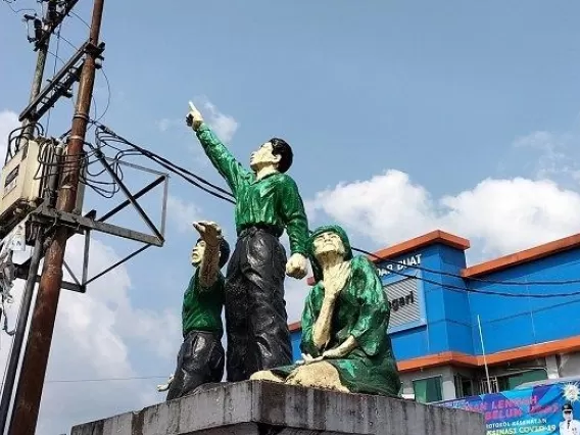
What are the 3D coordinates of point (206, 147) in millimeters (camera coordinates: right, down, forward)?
(-653, -549, 5451)

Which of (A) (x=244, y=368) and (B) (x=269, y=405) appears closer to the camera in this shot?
(B) (x=269, y=405)

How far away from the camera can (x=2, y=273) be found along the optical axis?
9.36 m

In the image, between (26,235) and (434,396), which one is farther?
(434,396)

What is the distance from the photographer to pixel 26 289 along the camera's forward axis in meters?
8.56

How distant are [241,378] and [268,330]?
376 mm

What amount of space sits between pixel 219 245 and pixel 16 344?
480cm

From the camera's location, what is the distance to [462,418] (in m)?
3.67

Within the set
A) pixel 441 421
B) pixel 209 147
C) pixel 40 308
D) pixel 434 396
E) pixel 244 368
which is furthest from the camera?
pixel 434 396

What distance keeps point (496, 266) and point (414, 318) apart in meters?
2.17

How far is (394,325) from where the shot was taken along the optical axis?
1630 centimetres

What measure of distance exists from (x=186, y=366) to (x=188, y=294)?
1.78ft

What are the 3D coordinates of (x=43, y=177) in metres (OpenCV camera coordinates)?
(-3.21, -0.53, 9.00)

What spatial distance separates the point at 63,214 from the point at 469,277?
33.6 feet

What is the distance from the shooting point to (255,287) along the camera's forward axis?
427 cm

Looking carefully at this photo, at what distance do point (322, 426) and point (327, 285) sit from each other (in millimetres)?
1059

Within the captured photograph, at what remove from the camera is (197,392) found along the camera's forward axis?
11.0 ft

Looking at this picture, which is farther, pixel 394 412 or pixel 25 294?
pixel 25 294

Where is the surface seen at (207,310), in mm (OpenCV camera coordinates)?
(-564, 641, 4765)

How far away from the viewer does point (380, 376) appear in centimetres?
363

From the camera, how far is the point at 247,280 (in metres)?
4.32

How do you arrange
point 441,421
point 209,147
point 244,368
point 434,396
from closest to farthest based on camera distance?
1. point 441,421
2. point 244,368
3. point 209,147
4. point 434,396

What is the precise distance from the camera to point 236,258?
4.47 m
